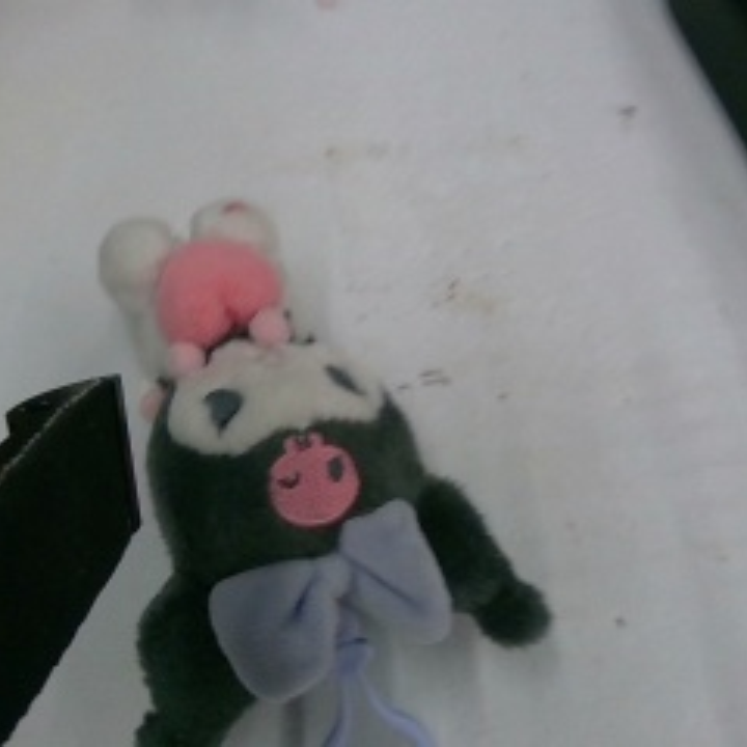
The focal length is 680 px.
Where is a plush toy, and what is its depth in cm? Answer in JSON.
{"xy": [331, 546], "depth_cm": 13.5}
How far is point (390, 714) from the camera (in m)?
0.16
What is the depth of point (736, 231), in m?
0.24
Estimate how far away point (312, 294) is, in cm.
21.9
